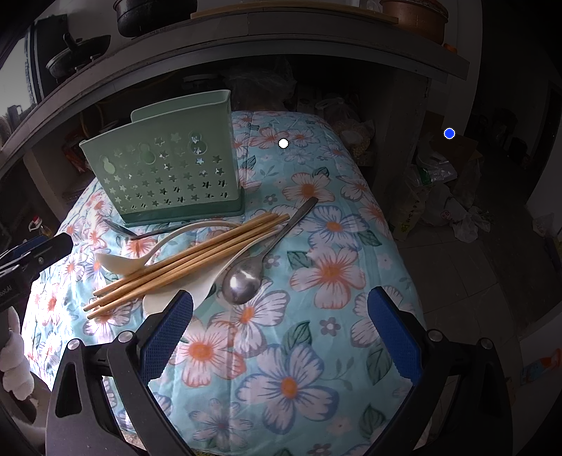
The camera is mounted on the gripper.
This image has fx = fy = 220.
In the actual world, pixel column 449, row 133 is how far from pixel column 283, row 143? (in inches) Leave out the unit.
35.1

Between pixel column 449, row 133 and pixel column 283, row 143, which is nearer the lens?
pixel column 283, row 143

